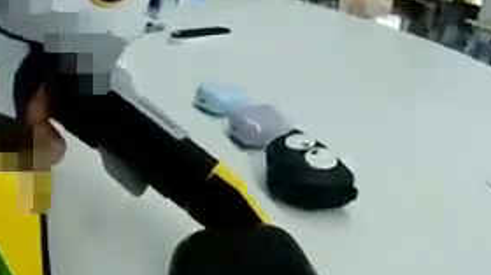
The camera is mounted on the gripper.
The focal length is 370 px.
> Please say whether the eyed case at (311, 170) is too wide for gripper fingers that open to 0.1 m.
no
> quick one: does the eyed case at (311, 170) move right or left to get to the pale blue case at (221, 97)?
left
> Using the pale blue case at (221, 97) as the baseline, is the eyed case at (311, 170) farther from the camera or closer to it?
closer
